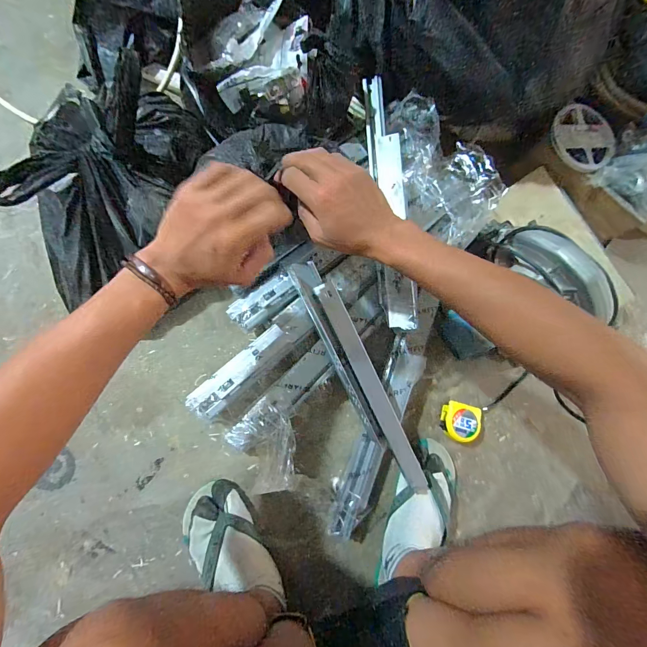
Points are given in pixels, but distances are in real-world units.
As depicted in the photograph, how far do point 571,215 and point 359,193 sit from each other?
1.676ft

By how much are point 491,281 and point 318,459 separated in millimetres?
422

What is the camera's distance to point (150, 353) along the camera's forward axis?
0.568 m

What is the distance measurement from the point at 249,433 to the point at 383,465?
0.256 metres

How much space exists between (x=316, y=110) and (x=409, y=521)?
0.649 meters

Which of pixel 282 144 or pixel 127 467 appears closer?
pixel 282 144

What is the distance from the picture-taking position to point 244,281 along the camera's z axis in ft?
1.070

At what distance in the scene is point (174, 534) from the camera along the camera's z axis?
20.97 inches

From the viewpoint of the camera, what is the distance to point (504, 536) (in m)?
0.296

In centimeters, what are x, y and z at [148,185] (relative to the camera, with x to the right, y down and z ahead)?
(-22.6, -17.9, 42.6)

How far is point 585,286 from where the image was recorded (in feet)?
1.515

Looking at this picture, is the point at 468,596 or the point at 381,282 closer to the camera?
the point at 468,596

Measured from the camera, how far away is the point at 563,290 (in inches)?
19.86

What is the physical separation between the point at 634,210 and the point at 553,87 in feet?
0.921

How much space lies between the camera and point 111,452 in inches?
21.10

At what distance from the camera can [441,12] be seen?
0.455 meters

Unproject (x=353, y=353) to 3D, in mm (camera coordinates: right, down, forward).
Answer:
(45, 45, 486)

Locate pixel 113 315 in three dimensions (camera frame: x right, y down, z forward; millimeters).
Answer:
(-174, -7, 272)

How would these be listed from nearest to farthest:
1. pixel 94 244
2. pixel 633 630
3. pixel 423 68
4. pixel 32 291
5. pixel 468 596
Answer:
pixel 633 630, pixel 468 596, pixel 94 244, pixel 423 68, pixel 32 291

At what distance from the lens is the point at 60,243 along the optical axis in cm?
45.2

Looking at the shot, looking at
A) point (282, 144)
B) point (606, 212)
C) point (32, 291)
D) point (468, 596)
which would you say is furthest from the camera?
point (606, 212)

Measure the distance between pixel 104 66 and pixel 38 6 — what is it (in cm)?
20.1

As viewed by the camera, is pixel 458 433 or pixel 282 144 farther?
pixel 458 433
